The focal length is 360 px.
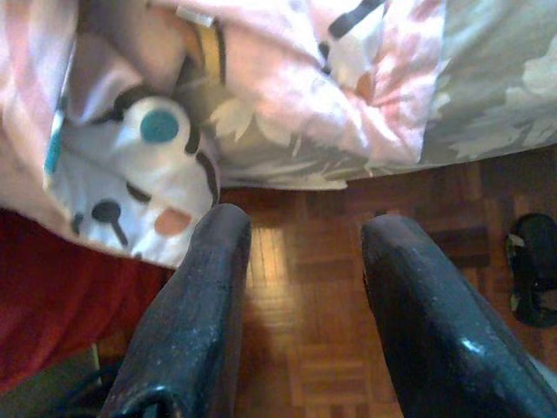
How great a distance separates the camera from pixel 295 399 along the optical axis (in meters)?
0.74

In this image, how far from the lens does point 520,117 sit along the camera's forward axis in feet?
0.95

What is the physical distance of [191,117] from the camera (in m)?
0.27

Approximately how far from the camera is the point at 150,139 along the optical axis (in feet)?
0.83

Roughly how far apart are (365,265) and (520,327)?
74.0 centimetres

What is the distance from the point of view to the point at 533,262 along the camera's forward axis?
2.046 feet

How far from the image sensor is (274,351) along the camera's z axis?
74.0 centimetres

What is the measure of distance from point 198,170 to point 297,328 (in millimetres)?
530

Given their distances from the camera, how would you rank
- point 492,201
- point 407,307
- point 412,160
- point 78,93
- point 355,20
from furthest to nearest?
point 492,201
point 412,160
point 355,20
point 78,93
point 407,307

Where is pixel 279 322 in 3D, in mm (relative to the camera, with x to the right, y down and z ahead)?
(2, 240, 733)

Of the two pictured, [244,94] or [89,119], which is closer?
[89,119]

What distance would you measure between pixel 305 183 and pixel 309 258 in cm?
30.3

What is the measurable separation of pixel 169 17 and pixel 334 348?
0.67 meters

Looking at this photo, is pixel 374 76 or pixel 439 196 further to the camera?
pixel 439 196

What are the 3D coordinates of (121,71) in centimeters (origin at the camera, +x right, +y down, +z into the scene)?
(-10.1, -8.7, 22.5)

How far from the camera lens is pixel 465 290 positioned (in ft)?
0.21

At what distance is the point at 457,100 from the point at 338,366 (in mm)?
603

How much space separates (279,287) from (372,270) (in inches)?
25.62

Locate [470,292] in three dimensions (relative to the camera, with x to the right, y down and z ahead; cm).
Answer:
(3.5, 1.5, 6.3)

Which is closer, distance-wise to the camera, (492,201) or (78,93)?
(78,93)

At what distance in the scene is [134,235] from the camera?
0.27m

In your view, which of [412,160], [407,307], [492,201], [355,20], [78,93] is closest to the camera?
[407,307]

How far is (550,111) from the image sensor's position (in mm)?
286
